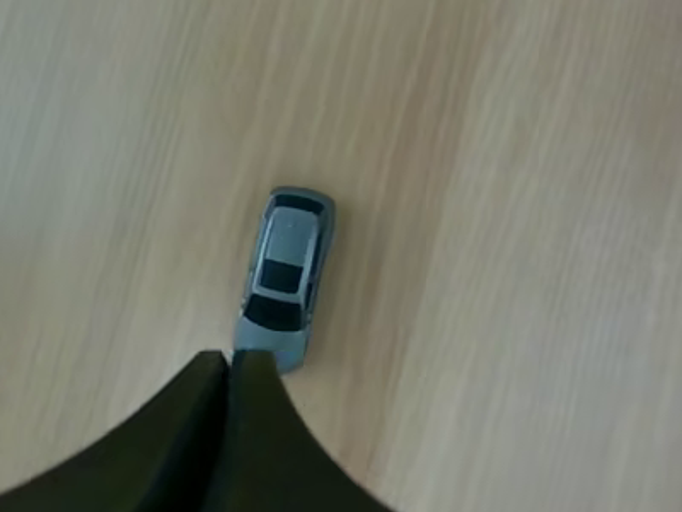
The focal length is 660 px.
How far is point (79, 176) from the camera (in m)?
0.25
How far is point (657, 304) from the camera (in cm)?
25.1
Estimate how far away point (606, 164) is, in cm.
25.2
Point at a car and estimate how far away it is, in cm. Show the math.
Location: (294, 243)
Endpoints: (250, 270), (318, 286)
Size in pixels = sqrt((318 - 250)^2 + (286 - 270)^2) = 70 px
True size ≈ 2.5 cm
Depth = focal length * true size / size in pixels = 660 * 2.5 / 70 = 23.6 cm
